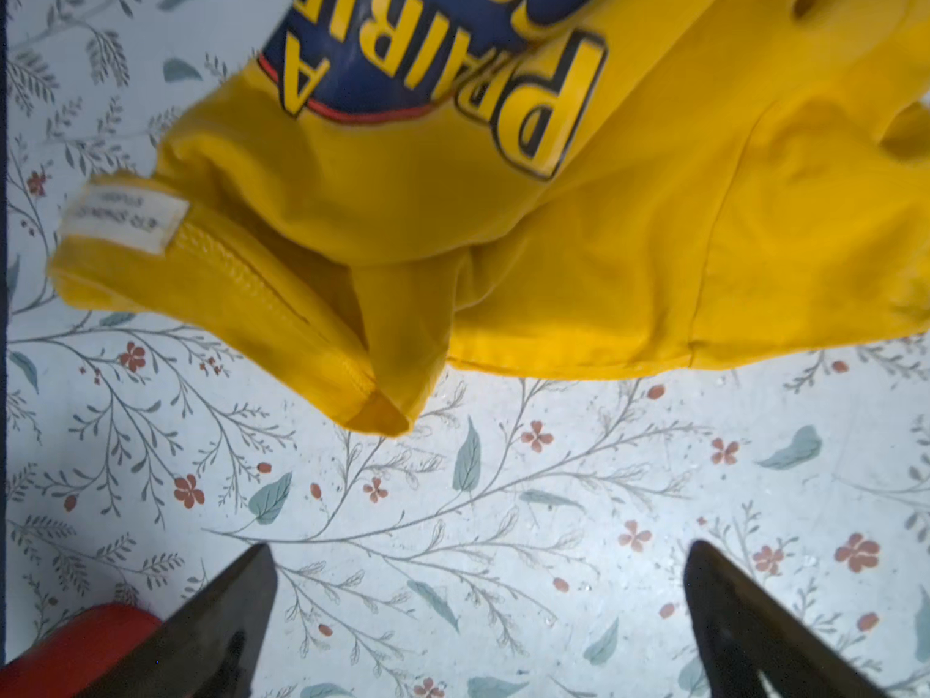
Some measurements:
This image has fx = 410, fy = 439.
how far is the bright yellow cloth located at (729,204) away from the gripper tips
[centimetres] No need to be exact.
15cm

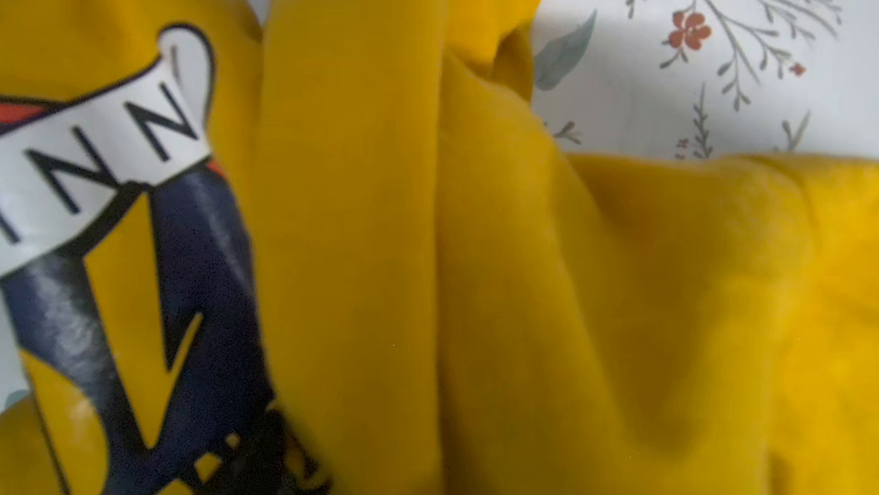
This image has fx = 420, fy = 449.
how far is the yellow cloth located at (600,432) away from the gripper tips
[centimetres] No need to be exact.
5cm

